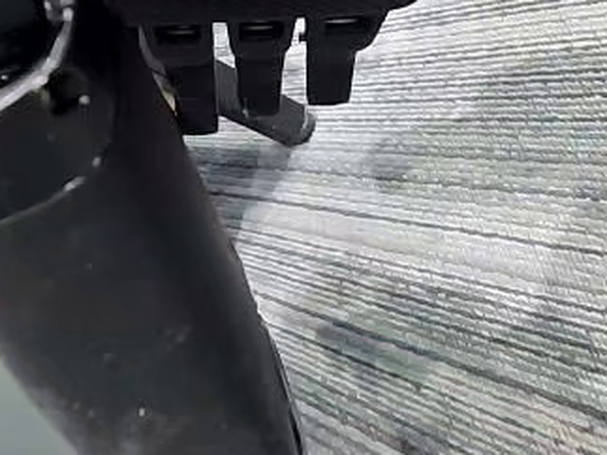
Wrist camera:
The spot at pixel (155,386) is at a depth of 7.7cm.
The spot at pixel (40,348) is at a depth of 6.7cm.
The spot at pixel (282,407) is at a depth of 10.4cm.
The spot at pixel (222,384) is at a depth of 8.4cm.
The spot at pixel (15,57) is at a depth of 5.3cm.
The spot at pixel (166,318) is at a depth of 7.2cm.
